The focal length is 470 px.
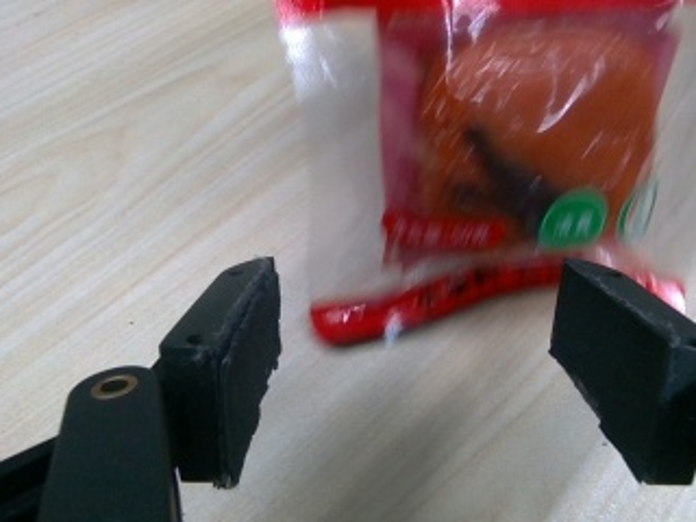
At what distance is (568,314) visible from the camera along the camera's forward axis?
0.092 meters

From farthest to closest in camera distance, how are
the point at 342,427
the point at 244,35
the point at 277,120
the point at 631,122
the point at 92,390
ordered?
the point at 244,35
the point at 277,120
the point at 342,427
the point at 631,122
the point at 92,390

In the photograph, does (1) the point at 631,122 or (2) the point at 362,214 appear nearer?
(1) the point at 631,122

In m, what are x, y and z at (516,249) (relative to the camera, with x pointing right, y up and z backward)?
(0.046, 0.003, -0.126)

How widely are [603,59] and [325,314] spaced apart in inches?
3.98

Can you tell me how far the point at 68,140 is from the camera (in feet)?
0.621

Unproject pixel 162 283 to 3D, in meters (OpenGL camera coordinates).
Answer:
(-0.060, -0.007, -0.158)

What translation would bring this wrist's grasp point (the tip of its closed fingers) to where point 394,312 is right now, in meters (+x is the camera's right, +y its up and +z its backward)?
(-0.002, -0.008, -0.033)

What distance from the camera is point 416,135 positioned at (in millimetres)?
117

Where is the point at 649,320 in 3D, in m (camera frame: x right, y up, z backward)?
(0.048, -0.009, -0.071)

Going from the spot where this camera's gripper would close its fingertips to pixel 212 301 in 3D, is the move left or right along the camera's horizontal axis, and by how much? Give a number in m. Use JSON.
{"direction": "left", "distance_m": 0.039}

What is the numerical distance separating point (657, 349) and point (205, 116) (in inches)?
6.85

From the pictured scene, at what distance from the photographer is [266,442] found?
133 millimetres

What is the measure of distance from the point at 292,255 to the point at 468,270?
5.8 centimetres

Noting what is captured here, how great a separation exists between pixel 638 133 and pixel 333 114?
0.357 ft

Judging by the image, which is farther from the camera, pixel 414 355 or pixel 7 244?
pixel 7 244

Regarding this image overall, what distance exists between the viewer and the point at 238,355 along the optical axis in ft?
0.242

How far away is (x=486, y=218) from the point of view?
0.122 m

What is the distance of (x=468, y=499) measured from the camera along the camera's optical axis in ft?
0.401

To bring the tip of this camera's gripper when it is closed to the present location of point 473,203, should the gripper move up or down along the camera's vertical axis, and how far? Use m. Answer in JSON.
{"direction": "up", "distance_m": 0.023}

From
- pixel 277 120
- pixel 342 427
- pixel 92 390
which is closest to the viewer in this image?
pixel 92 390

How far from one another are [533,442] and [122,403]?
10.8 centimetres

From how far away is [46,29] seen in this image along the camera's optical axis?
0.221 meters

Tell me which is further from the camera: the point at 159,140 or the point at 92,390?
the point at 159,140

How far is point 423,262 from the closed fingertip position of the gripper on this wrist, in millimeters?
23

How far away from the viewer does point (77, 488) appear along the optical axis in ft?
0.159

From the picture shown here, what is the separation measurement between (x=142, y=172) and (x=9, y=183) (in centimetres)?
5.0
